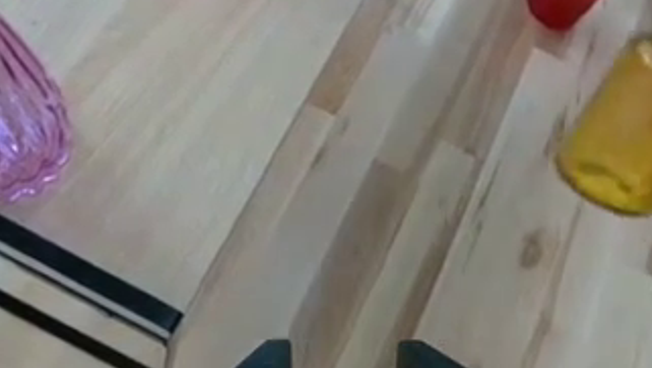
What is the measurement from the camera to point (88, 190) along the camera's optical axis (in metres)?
0.336

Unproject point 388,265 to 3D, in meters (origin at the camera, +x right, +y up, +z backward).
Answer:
(0.049, -0.065, -0.520)

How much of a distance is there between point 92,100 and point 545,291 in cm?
38.3

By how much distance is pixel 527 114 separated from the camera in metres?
0.616

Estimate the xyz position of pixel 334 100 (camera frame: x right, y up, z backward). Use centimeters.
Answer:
(0.6, 6.9, -57.3)

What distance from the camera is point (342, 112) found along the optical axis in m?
0.570

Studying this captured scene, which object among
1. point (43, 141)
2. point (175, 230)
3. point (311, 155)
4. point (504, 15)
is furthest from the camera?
point (504, 15)

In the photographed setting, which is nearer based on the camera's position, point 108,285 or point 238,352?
point 108,285

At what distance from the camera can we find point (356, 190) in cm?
54.1

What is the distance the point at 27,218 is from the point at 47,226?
11mm

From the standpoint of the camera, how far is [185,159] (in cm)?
35.6

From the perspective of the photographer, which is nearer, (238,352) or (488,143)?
(238,352)

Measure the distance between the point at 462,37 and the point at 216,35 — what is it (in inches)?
12.25

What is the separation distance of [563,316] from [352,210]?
0.193m

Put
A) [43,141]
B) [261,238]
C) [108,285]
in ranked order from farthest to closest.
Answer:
1. [261,238]
2. [43,141]
3. [108,285]

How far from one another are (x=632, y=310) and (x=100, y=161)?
448mm

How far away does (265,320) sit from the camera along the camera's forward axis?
1.566 feet

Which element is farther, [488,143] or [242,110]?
[488,143]

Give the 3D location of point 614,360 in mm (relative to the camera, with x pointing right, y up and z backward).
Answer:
(234, -144, -532)

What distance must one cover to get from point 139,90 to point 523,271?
1.127 ft

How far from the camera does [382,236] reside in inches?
20.85

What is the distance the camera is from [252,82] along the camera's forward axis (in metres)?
0.387

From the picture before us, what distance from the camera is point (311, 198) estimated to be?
529 mm
